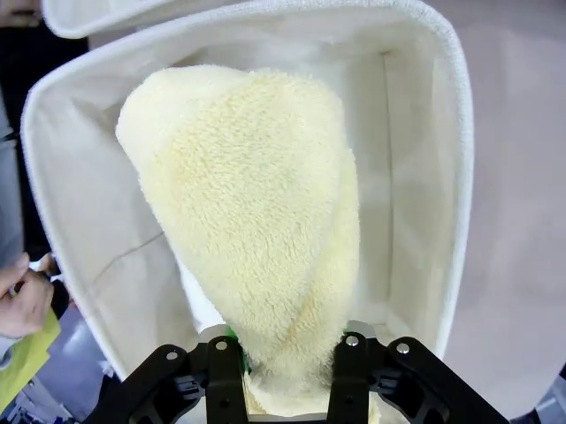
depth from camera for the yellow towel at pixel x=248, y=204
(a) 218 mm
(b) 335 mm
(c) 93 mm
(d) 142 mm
c
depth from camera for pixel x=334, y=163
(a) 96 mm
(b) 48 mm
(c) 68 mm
a
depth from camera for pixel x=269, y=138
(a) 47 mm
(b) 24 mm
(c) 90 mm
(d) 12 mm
c
